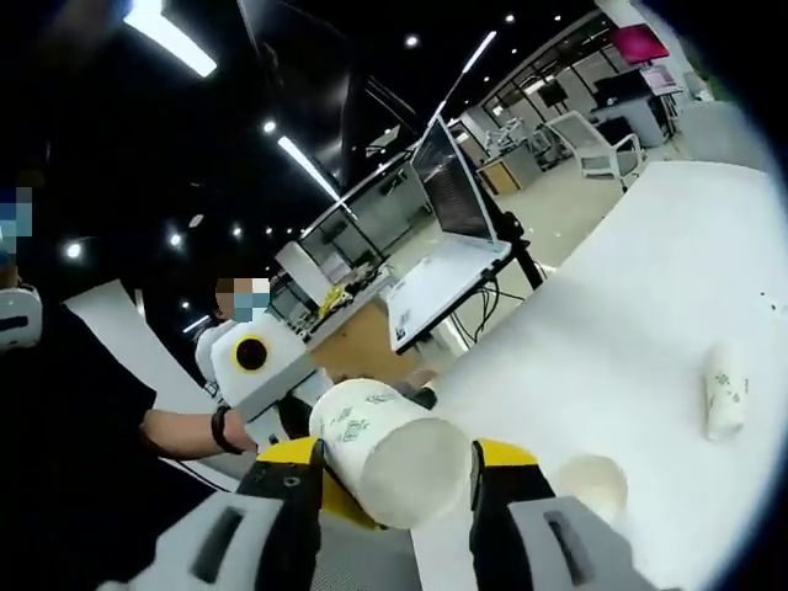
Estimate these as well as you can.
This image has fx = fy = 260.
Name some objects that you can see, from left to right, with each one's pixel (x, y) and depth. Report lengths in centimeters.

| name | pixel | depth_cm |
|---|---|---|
| black wristband | [218, 419] | 22.6 |
| black monitor | [451, 190] | 44.9 |
| laptop | [469, 246] | 51.2 |

